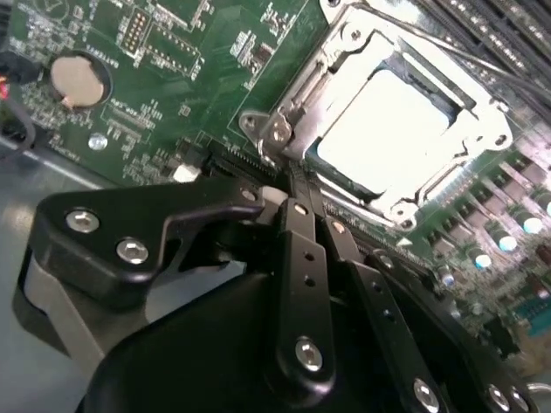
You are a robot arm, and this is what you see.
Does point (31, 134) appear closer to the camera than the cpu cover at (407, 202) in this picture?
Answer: Yes.
